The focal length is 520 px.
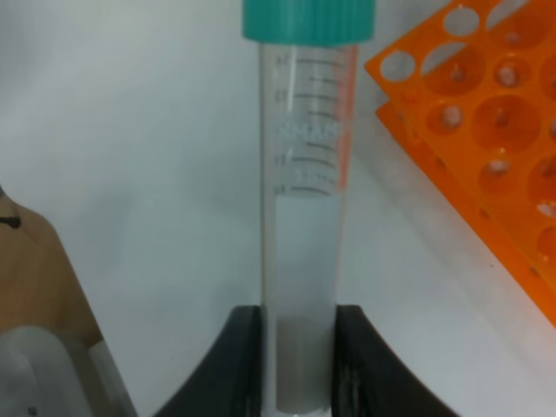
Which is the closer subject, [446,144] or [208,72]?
[446,144]

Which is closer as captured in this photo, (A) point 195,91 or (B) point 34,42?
(A) point 195,91

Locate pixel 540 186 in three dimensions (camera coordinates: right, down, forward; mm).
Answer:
(123, -12, 245)

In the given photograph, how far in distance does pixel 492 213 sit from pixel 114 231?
0.757 ft

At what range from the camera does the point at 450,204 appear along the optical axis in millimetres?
291

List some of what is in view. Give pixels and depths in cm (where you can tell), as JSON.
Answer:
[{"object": "rack", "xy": [486, 130], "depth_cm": 25.3}, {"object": "tube", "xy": [305, 217]}]

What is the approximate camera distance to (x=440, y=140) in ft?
0.80

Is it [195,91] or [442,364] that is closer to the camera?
[442,364]

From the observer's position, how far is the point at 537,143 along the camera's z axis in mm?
235

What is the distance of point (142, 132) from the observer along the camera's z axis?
1.179 feet

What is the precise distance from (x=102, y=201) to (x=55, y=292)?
84.6 centimetres

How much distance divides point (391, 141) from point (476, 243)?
0.249ft

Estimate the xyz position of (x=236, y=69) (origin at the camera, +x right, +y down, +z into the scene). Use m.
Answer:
(-0.026, -0.095, 0.351)

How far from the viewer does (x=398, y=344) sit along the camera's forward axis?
278 millimetres

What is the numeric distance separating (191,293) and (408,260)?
0.13m

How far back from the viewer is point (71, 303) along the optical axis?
1086mm

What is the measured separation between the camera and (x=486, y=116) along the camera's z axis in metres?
0.25

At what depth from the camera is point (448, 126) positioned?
9.90 inches
